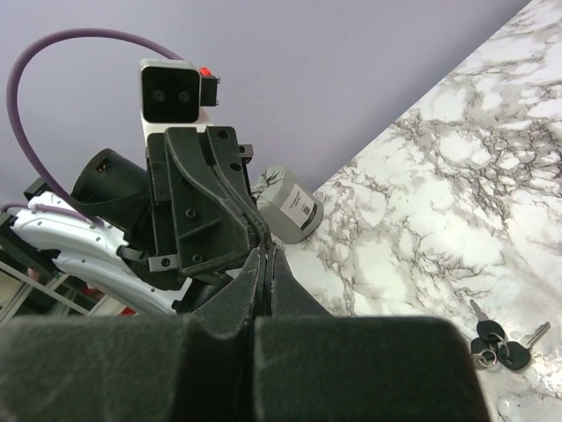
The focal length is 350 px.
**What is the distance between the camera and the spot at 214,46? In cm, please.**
Its depth is about 61.1 centimetres.

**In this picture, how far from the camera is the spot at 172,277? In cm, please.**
35.5 centimetres from the camera.

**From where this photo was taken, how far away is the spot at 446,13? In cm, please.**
It's roughly 66.9 centimetres from the lens.

